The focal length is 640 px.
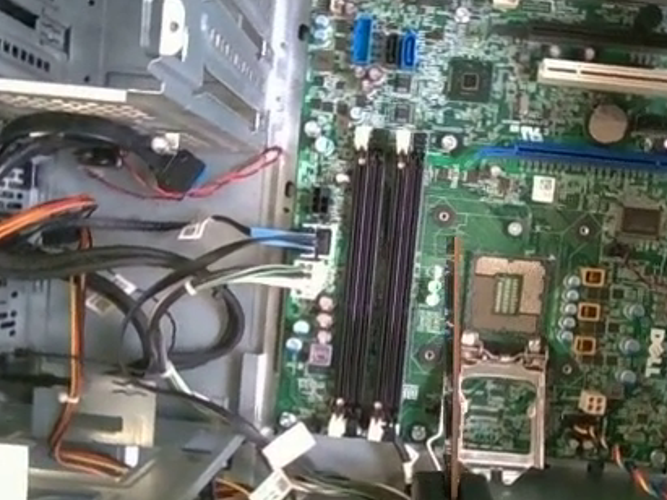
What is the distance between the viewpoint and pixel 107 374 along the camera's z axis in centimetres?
31.3

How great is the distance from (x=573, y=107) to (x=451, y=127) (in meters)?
0.065

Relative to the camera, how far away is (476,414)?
337mm

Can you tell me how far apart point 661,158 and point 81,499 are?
309 millimetres

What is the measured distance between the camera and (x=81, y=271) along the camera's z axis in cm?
30.3

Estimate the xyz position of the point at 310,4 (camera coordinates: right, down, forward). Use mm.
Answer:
(-11, -129, 351)

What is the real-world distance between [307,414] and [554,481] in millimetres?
137

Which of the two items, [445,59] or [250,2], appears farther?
[445,59]

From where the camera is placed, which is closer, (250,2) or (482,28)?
(250,2)

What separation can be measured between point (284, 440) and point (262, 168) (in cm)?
14.0

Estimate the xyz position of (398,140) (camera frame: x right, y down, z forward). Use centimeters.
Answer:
(3.3, -5.4, 32.2)

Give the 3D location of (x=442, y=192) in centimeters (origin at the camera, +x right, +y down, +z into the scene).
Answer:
(5.8, -3.0, 33.7)

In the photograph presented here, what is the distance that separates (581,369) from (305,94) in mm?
207

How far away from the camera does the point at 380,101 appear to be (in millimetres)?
340

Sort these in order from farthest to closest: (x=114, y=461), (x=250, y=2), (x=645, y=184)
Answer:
(x=114, y=461)
(x=645, y=184)
(x=250, y=2)

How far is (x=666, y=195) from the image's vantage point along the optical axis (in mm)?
325

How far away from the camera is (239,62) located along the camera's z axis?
0.295 meters

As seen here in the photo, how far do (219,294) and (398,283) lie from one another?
0.095m

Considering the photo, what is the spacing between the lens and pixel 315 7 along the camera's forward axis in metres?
0.344

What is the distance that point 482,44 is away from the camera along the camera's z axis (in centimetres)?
33.4

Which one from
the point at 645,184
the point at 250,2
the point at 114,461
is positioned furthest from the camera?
the point at 114,461

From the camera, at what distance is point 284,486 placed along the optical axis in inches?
12.37

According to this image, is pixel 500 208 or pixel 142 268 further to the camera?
pixel 142 268
